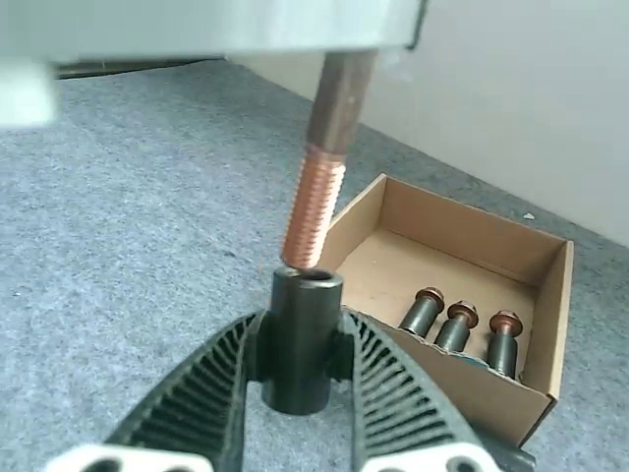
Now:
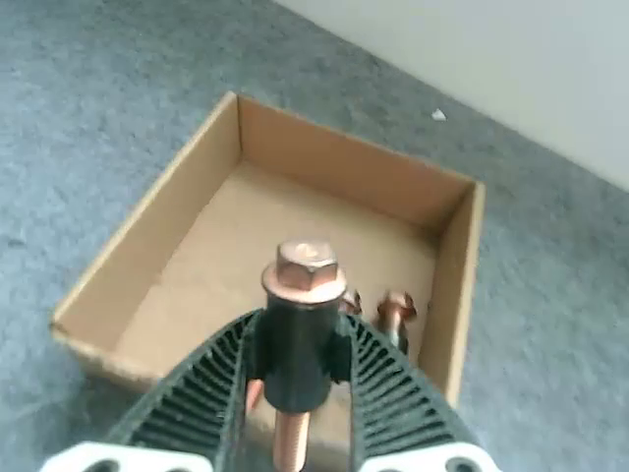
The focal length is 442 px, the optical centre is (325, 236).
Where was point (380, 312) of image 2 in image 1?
[492, 326]
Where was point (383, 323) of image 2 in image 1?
[494, 335]
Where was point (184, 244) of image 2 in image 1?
[340, 268]
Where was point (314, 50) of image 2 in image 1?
[426, 169]
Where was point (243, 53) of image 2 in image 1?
[375, 167]
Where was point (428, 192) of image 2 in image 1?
[527, 249]
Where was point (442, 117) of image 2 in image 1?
[532, 217]
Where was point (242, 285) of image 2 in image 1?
[382, 298]
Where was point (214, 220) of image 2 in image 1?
[360, 258]
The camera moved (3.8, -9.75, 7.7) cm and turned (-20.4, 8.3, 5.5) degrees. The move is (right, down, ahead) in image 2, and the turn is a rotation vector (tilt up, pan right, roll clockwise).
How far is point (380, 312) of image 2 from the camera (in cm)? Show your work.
Same point in image 1: (492, 326)
Lens distortion: small
Corrected for the turn = (492, 326) rotated by (20.4, -8.3, -5.5) degrees = (421, 154)
Shift in y = 154 - 312 = -158 px
Pixels from centre = 154 - 236 = -82 px
Depth = (focal length * move down - pixels from centre * move ahead) / shift = (442 * (-9.75) - (-82) * 7.7) / (-158) = (-4309.5 - (-631.4)) / (-158) = -3678.1 / (-158) = 23.3 cm
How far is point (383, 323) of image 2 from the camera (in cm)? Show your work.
Same point in image 1: (494, 335)
Lens distortion: small
Corrected for the turn = (494, 335) rotated by (20.4, -8.3, -5.5) degrees = (423, 162)
Shift in y = 162 - 323 = -161 px
Pixels from centre = 162 - 236 = -74 px
Depth = (focal length * move down - pixels from centre * move ahead) / shift = (442 * (-9.75) - (-74) * 7.7) / (-161) = (-4309.5 - (-569.8)) / (-161) = -3739.7 / (-161) = 23.2 cm
